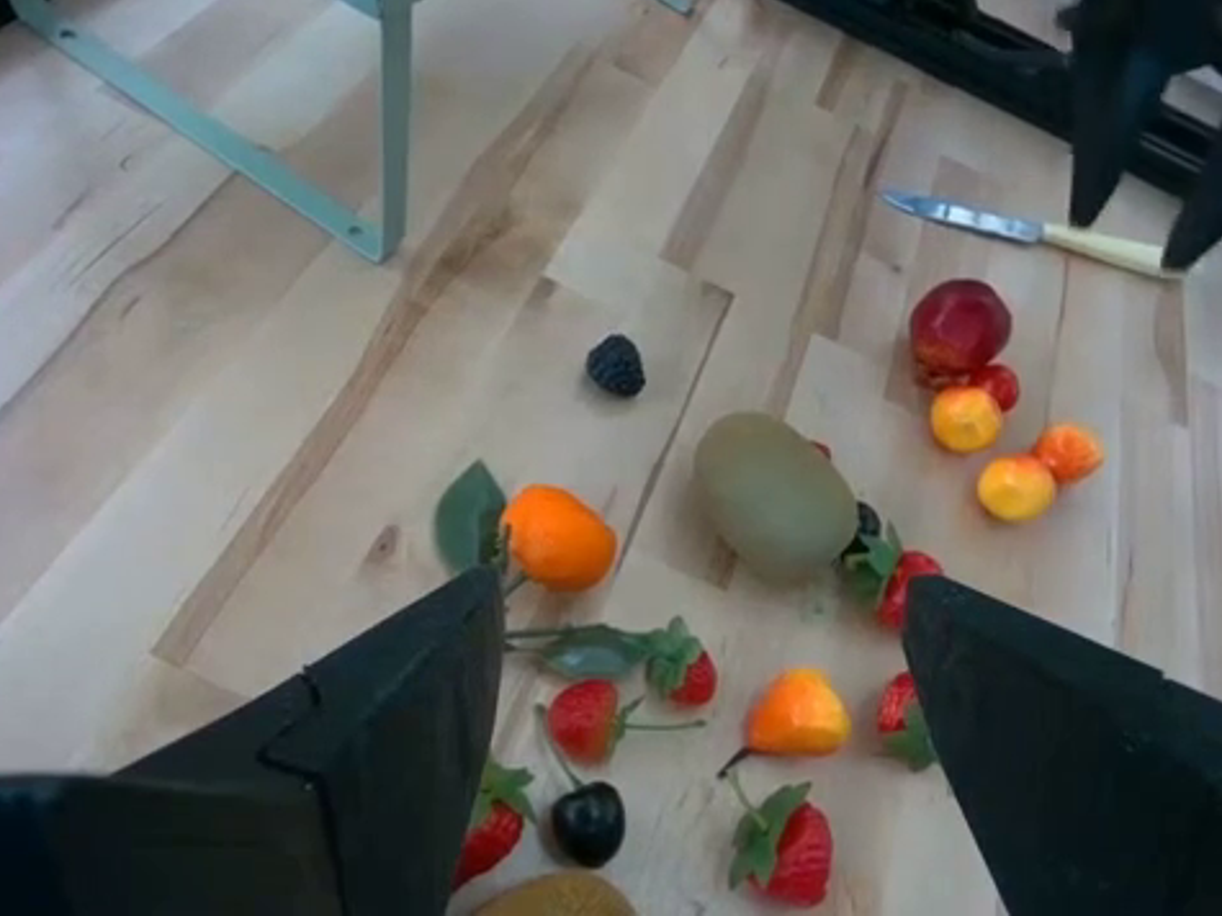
**Question:** Give three numbers, x, y, z, in millimetres: the position of the leaf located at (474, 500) relative to the camera, with axes x right, y down, z forward.
**Answer:** (-61, 15, 321)

**Question:** What are the coordinates, in millimetres, of the kiwi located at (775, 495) in a camera-centered frame with axes x right, y down, z forward?
**Answer:** (55, 13, 318)

**Question:** I need the 3D location of the red apple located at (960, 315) in the camera's coordinate frame (x right, y down, z forward). What is it in millimetres?
**Answer:** (159, -70, 402)

